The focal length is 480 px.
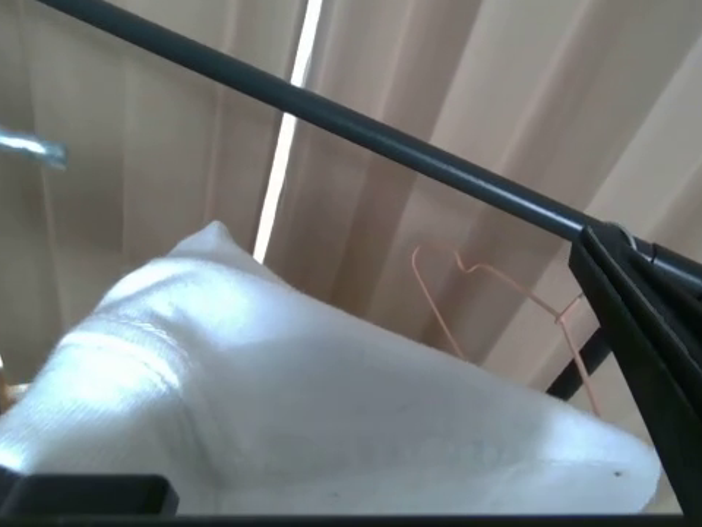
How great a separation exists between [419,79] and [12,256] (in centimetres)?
93.5

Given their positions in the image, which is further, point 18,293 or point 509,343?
point 18,293

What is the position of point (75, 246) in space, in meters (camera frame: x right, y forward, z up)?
(-0.528, 0.918, 0.033)

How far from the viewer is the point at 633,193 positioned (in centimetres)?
52.5

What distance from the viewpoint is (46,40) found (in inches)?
26.79

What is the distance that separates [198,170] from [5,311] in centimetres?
75.2

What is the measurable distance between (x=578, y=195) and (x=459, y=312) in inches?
9.37

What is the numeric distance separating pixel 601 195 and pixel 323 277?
0.42m

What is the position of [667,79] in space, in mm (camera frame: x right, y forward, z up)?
(321, 453, 186)

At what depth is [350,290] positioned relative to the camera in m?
0.76

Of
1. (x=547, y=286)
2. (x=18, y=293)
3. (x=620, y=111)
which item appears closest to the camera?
(x=620, y=111)

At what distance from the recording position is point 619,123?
0.49 metres

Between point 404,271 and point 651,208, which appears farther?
point 404,271

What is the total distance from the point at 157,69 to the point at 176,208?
21.8 centimetres

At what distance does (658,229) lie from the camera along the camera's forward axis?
539 millimetres

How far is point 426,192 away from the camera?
2.047 feet

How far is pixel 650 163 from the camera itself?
50.2 centimetres

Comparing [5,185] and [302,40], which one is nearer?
[302,40]

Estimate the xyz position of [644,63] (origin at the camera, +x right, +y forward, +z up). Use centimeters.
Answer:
(29.6, 45.2, 20.1)

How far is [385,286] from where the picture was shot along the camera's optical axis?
2.365ft

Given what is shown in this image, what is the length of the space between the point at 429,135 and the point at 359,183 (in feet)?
0.41

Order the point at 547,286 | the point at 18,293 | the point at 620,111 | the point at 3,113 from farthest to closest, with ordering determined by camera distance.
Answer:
the point at 18,293
the point at 3,113
the point at 547,286
the point at 620,111

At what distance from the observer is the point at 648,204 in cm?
52.6
